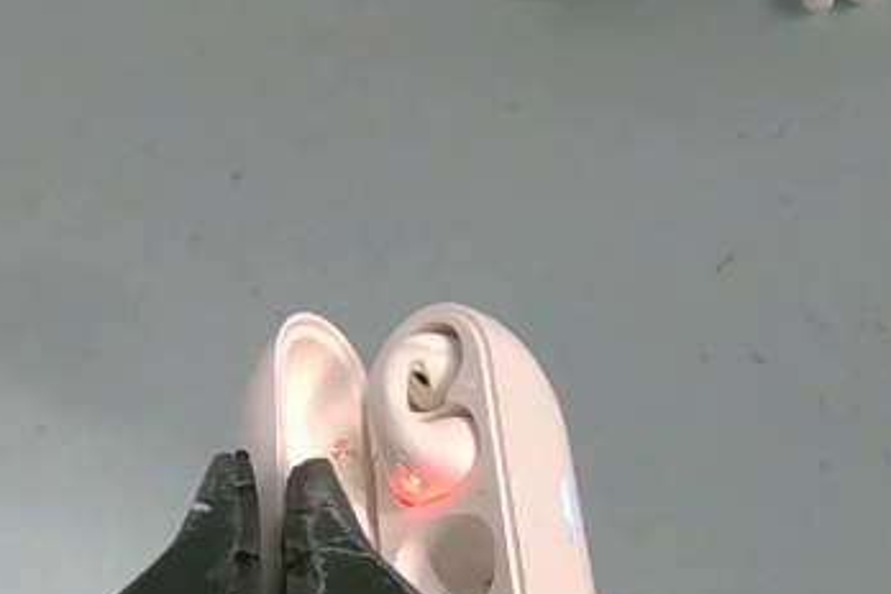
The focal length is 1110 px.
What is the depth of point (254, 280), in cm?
47.9
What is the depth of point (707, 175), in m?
0.408
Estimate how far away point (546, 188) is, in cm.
43.3
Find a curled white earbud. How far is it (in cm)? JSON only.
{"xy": [418, 426], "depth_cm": 15.3}
